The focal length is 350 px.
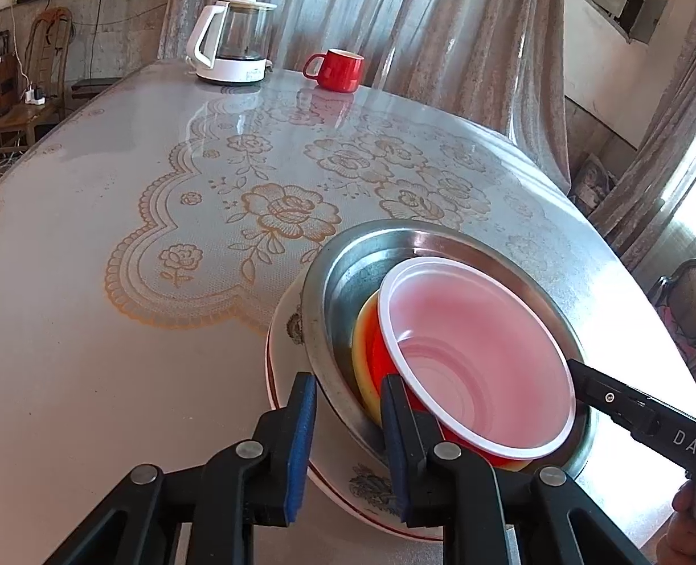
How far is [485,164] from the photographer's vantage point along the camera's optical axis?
0.602 meters

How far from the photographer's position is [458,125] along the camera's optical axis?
0.765 metres

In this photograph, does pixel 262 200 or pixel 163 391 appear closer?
pixel 163 391

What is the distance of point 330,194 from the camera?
348 millimetres

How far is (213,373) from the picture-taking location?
18.2 centimetres

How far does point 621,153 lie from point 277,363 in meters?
3.114

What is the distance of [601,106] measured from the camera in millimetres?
1893

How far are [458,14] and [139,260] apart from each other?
1.862m

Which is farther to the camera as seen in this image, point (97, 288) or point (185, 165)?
point (185, 165)

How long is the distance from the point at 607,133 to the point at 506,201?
2.624 m

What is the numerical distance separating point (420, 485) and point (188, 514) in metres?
0.054

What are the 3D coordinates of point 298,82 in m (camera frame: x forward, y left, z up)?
(0.639, 0.103, 0.418)

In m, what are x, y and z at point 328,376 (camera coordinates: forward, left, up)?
(0.121, 0.007, -0.034)

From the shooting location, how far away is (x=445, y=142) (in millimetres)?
613

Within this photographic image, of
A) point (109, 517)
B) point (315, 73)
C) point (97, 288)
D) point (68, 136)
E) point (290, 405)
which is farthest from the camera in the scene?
point (315, 73)

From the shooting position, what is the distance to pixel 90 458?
12.2 centimetres

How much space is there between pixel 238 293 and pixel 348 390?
134 mm

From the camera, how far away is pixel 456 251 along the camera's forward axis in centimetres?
21.9

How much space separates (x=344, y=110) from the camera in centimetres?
57.1

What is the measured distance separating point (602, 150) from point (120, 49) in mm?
3465

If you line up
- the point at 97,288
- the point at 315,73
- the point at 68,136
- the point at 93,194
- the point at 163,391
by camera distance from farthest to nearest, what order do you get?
1. the point at 315,73
2. the point at 68,136
3. the point at 93,194
4. the point at 97,288
5. the point at 163,391

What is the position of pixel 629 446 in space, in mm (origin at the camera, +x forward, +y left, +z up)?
(226, -271, -155)

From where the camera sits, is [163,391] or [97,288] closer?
[163,391]
